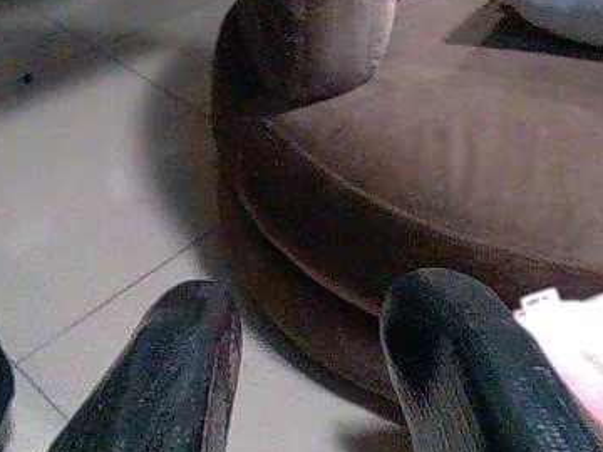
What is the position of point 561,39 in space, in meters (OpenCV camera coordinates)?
(0.285, -0.206, 0.774)

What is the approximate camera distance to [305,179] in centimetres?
68.9

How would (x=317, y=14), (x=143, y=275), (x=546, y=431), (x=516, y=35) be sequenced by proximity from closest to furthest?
(x=546, y=431) → (x=317, y=14) → (x=516, y=35) → (x=143, y=275)

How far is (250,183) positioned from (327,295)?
0.154m

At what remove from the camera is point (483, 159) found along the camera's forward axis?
2.070 ft

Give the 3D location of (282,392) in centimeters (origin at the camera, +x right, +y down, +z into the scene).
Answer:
(-2.6, 20.9, 85.2)

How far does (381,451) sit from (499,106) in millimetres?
420

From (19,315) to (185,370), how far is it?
90.9 cm

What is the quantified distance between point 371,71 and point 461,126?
11.3 centimetres

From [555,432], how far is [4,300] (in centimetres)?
95.5

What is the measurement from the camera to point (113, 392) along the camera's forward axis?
0.225 feet

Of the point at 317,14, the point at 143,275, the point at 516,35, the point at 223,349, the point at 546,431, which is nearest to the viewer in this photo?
the point at 546,431

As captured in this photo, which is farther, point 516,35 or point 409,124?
point 516,35

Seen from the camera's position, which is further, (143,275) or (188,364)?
(143,275)

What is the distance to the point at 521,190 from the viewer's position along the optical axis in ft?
2.013

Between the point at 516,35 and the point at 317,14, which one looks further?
the point at 516,35

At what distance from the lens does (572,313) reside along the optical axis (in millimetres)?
569

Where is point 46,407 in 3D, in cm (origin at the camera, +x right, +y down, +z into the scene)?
(-31.1, 22.0, 80.6)

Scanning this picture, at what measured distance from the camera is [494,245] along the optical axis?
608mm

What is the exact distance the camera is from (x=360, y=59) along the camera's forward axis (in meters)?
0.679

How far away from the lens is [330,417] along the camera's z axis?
838 mm

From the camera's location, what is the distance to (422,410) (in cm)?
9.1

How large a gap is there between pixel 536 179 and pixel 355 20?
21.9 cm
